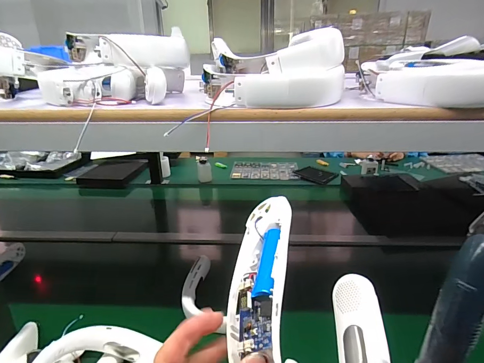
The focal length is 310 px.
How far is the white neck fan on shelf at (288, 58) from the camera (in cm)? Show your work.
Edges: (213, 58), (344, 46)
True size ≈ 18.6 cm
Apparent size = √((344 - 213)² + (58 - 46)²) = 132 px
Distance = focal length × true size / apparent size = 310 × 18.6 / 132 = 43.7 cm
